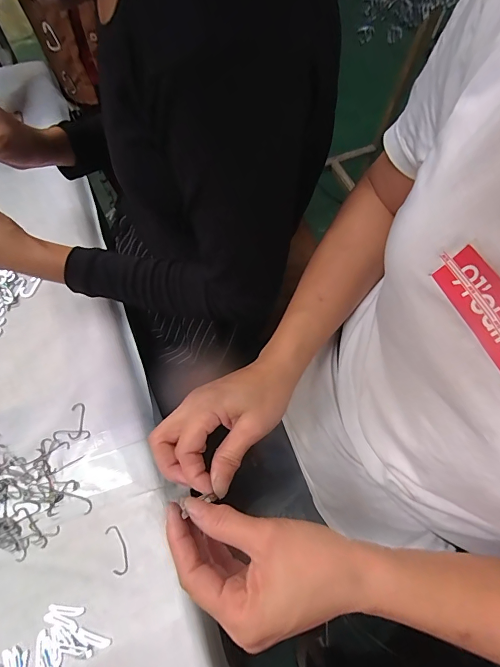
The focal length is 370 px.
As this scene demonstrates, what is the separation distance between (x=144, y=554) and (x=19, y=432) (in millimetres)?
207

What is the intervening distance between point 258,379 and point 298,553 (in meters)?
0.119

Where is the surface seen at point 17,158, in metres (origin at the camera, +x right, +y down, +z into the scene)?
(-0.253, -0.191, 0.407)

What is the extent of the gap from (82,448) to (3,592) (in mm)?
152

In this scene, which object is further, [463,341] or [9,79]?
[9,79]

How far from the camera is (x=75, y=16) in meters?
0.595

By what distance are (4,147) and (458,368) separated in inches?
18.15

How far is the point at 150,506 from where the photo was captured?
1.363ft

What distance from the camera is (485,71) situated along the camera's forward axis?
189 millimetres

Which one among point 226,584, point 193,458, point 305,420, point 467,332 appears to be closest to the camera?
point 467,332

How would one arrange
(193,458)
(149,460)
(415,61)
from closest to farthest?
(193,458) < (149,460) < (415,61)

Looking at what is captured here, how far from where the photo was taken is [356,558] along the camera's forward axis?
21.5 cm

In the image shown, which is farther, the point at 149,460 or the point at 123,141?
the point at 149,460

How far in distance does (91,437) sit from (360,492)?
311mm

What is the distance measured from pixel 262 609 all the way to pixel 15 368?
43.4 centimetres

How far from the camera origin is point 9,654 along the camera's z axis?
367 millimetres

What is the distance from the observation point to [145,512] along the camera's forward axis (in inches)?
16.30

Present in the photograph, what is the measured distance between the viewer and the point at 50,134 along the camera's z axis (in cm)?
44.0

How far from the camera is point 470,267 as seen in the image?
19.1 cm

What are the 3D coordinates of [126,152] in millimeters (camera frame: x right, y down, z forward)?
(-106, -155, 321)

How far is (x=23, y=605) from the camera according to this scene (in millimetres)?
382

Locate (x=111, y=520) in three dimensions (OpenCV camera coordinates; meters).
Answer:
(-0.154, 0.207, 0.414)

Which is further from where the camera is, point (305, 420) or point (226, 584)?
point (305, 420)
